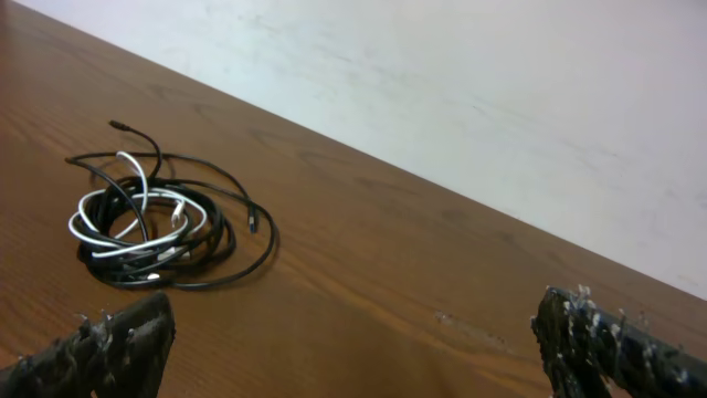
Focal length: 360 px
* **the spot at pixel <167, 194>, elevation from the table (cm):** 1.8
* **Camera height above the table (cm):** 24.8
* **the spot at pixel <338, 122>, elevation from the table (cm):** 3.1
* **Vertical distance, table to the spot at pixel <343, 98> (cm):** 7.6
